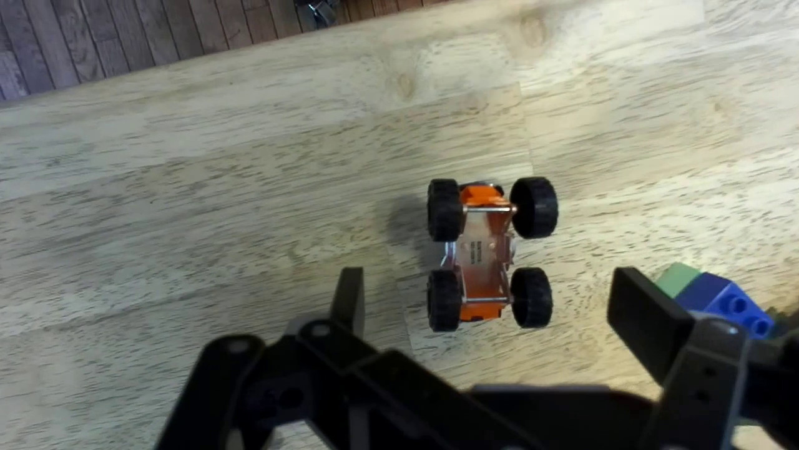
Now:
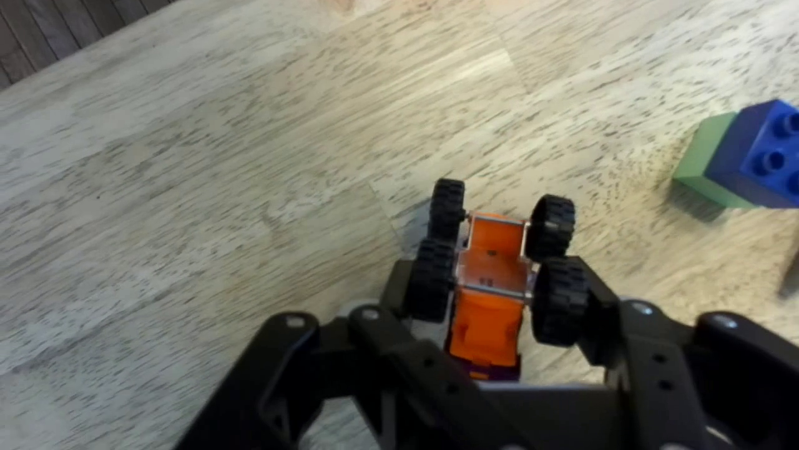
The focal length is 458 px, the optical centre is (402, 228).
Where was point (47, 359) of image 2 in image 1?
[75, 326]
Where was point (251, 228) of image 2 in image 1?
[277, 259]
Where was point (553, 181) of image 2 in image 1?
hidden
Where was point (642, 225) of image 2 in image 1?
[600, 334]
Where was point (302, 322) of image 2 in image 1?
on the gripper
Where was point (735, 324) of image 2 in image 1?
on the gripper
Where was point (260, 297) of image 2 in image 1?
[271, 317]
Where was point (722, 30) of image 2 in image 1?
[712, 194]
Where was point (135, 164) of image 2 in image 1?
[190, 182]
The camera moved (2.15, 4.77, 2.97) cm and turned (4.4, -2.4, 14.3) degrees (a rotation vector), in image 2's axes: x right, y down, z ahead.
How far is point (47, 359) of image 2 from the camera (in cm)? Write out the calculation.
Same point in image 1: (75, 326)
Lens distortion: small
With the camera's turn undone = (75, 326) rotated by (-4.4, 2.4, -14.3) degrees = (133, 436)
Disparity in x = 133 - 47 = 86 px
Pixels from centre = 133 - 402 = -269 px
Depth = (focal length × move right - pixels from centre × move ahead) / disparity = (458 × 2.15 - (-269) × 2.97) / 86 = (984.7 - (-798.93)) / 86 = 1783.63 / 86 = 20.7 cm
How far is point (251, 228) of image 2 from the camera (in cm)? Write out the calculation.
Same point in image 1: (277, 259)
Lens distortion: small
With the camera's turn undone = (277, 259) rotated by (-4.4, 2.4, -14.3) degrees = (312, 321)
Disparity in y = 321 - 228 = 93 px
Pixels from centre = 321 - 228 = 93 px
Depth = (focal length × move down - pixels from centre × move ahead) / disparity = (458 × 4.77 - 93 × 2.97) / 93 = (2184.66 - 276.21) / 93 = 1908.45 / 93 = 20.5 cm
